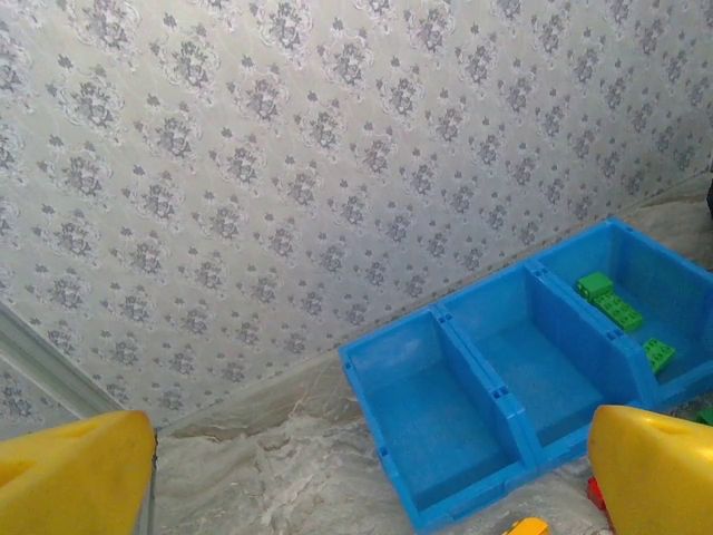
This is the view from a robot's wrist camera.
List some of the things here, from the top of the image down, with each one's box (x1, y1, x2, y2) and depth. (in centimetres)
1. blue plastic bin: [340, 220, 713, 533]; 51.8 cm
2. green toy brick: [576, 272, 614, 302]; 66.2 cm
3. green toy brick: [593, 293, 643, 332]; 63.5 cm
4. green toy brick: [644, 338, 676, 374]; 56.4 cm

